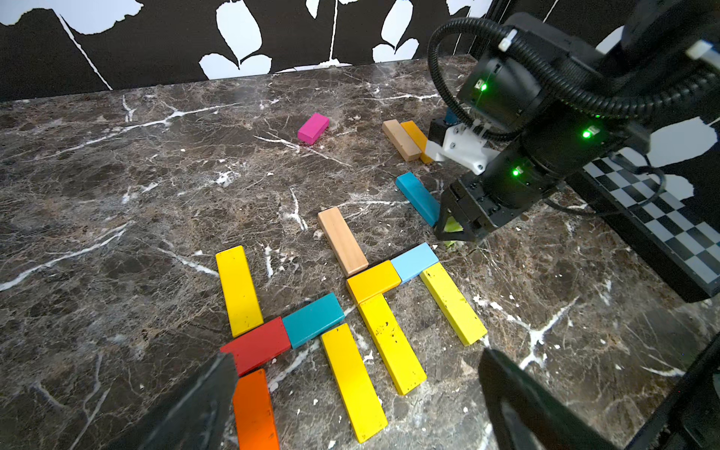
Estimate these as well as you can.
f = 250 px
The red block at pixel column 256, row 345 is at a depth of 24.2 cm.
The surface at column 621, row 17 is at a depth of 49.7 cm.
The surface at column 57, row 298 is at a depth of 25.2 cm.
The surface at column 649, row 24 is at a depth of 13.6 cm.
